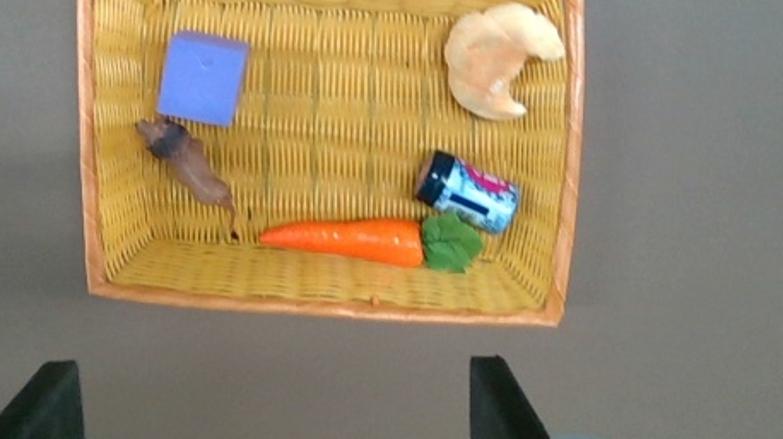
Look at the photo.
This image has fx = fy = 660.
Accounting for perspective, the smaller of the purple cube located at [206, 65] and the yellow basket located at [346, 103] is the purple cube.
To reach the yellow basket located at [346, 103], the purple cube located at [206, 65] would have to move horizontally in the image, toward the right.
